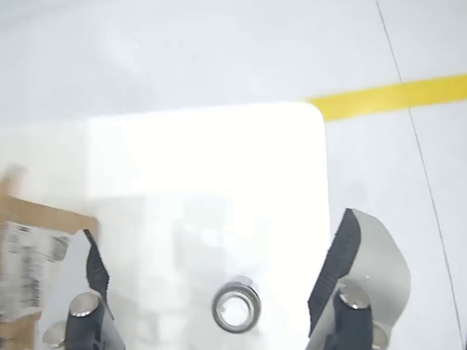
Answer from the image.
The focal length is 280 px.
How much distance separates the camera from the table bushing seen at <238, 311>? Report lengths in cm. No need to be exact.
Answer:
24
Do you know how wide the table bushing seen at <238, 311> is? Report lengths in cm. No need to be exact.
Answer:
4
